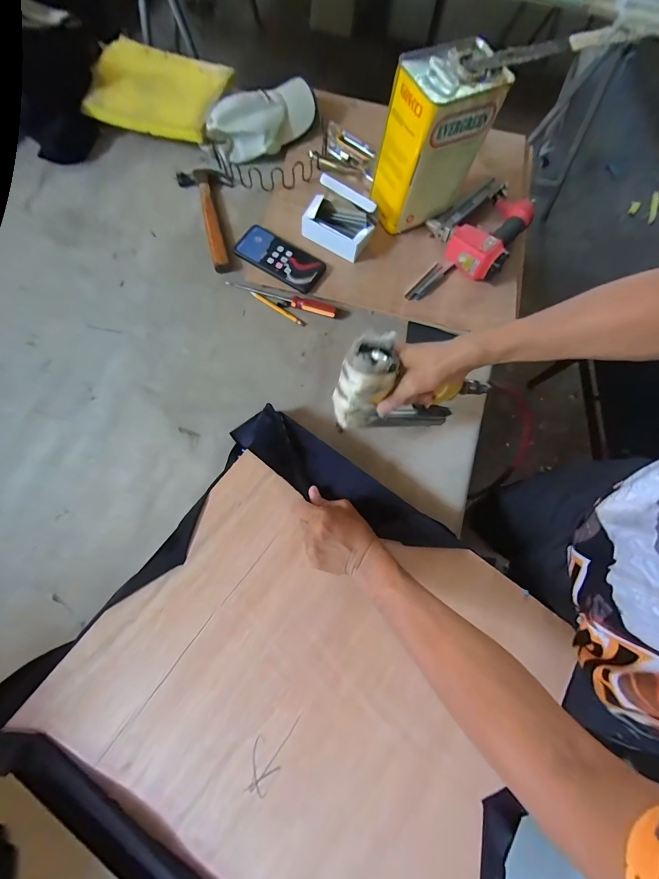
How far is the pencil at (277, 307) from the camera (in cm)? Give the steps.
Opposite edges: (251, 292), (305, 325)
Physical size across the view ≈ 11.9 cm
Size in pixels = √((305 - 251)² + (325 - 292)²) = 63 px
Focal length ≈ 350 px
Distance from the camera = focal length · physical size / size in pixels = 350 · 11.9 / 63 = 66.1 cm
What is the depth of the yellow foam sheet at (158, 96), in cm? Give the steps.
Opposite edges: (95, 64), (219, 99)
Physical size across the view ≈ 27.5 cm
Size in pixels = √((219 - 95)² + (99 - 64)²) = 129 px
Distance from the camera = focal length · physical size / size in pixels = 350 · 27.5 / 129 = 74.6 cm
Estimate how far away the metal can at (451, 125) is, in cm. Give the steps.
Opposite edges: (479, 37), (386, 231)
Physical size across the view ≈ 38.7 cm
Size in pixels = √((479 - 386)² + (231 - 37)²) = 215 px
Distance from the camera = focal length · physical size / size in pixels = 350 · 38.7 / 215 = 63.0 cm
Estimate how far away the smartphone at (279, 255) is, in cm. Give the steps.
Opposite edges: (241, 237), (318, 282)
Physical size across the view ≈ 16.8 cm
Size in pixels = √((318 - 241)² + (282 - 237)²) = 89 px
Distance from the camera = focal length · physical size / size in pixels = 350 · 16.8 / 89 = 66.1 cm
